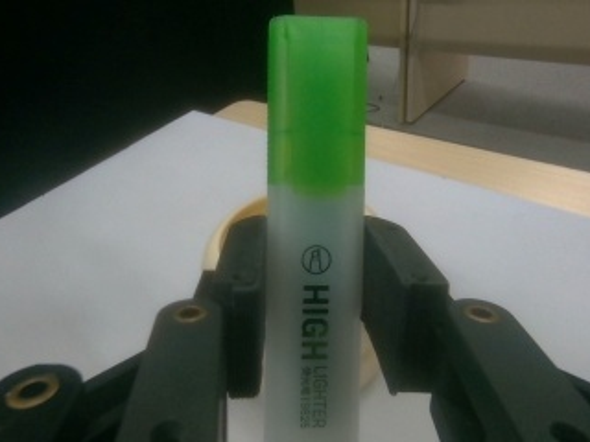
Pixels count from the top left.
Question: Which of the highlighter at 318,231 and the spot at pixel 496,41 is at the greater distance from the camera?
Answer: spot at pixel 496,41

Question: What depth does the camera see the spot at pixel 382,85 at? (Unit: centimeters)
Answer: 217

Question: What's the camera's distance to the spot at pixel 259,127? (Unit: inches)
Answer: 23

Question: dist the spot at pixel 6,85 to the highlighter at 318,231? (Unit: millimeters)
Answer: 709

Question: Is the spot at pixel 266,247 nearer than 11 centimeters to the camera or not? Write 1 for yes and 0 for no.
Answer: 1

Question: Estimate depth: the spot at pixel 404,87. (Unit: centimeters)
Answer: 174

